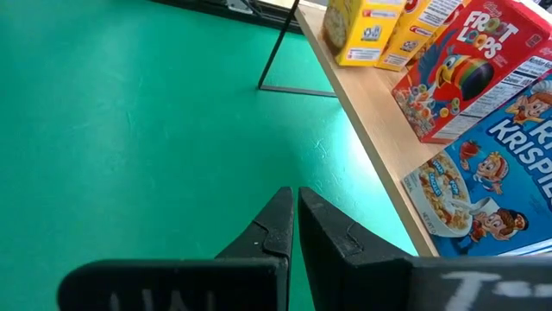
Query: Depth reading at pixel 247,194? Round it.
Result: 34 cm
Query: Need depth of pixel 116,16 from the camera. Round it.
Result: 44 cm
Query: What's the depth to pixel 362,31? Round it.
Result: 28 cm
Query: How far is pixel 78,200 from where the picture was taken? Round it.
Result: 27 cm
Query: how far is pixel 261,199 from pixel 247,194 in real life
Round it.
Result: 2 cm
